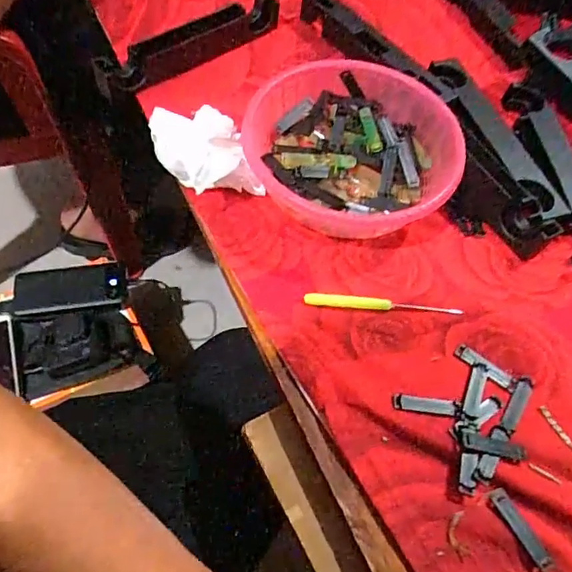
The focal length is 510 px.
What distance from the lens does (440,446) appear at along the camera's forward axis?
32.9 centimetres

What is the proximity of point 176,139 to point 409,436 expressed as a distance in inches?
10.27

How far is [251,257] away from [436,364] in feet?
0.509

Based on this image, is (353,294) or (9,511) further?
(353,294)

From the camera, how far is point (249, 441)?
0.344m

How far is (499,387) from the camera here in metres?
0.357

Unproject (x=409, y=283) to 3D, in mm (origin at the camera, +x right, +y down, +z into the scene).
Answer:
(93, -2, 390)

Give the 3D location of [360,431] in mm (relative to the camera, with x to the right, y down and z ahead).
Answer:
(48, 94, 330)

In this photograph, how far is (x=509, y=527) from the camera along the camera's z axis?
31.0 cm

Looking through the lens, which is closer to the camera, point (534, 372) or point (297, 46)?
point (534, 372)

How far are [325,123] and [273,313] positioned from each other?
179mm

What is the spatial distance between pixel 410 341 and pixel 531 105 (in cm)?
26.9

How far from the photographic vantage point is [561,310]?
39.3 cm

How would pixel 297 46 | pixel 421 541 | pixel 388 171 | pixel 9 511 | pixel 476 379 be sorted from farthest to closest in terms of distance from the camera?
pixel 297 46
pixel 388 171
pixel 476 379
pixel 421 541
pixel 9 511

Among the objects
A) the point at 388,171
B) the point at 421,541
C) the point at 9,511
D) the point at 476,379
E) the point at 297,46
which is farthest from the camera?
the point at 297,46

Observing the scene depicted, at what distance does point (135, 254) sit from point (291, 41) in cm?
55.6

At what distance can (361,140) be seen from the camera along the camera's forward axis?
0.433m

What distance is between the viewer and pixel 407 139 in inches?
17.00

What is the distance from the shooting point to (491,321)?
0.382 m

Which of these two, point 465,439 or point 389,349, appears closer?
point 465,439

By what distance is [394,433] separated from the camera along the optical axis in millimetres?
332

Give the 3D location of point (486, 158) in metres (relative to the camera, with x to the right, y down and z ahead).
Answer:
(0.163, -0.104, 0.419)

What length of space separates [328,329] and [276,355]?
4.2 centimetres
